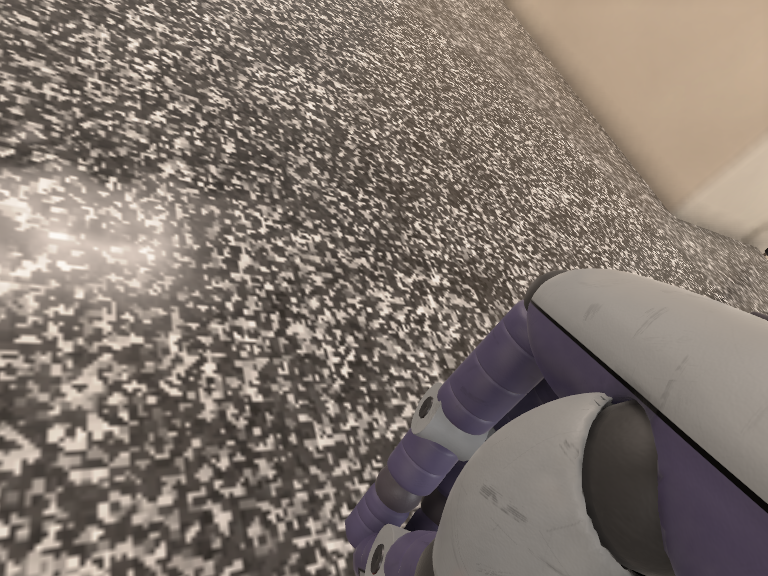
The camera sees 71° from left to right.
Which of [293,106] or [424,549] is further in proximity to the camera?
[293,106]

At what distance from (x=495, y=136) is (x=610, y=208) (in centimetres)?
19.8

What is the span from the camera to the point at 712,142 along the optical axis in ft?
2.736

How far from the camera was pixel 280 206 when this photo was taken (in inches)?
14.05

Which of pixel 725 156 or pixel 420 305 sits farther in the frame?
pixel 725 156

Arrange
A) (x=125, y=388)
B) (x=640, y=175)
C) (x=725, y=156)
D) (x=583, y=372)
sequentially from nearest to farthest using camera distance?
(x=583, y=372)
(x=125, y=388)
(x=725, y=156)
(x=640, y=175)

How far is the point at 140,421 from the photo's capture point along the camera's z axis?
22.3 cm

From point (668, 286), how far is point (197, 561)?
19.1 centimetres

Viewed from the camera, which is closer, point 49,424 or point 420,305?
point 49,424

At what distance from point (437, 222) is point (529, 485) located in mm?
384

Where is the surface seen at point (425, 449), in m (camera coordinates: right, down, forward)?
(0.012, 0.047, 0.156)

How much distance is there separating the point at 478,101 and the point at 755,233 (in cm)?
66.9

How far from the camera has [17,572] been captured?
173mm

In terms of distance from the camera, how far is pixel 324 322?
1.028 feet

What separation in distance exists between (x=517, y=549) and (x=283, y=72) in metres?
0.465

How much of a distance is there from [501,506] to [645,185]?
941 mm

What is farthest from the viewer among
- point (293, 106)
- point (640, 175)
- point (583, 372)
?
point (640, 175)

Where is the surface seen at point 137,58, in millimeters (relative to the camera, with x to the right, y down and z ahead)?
(-171, -159, 373)

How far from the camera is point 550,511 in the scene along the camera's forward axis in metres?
0.077

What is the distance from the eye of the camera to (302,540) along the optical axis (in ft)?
0.750

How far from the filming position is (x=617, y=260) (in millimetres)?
622

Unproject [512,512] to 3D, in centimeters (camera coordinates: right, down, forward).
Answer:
(2.0, 3.4, 8.2)

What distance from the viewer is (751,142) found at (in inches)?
31.14
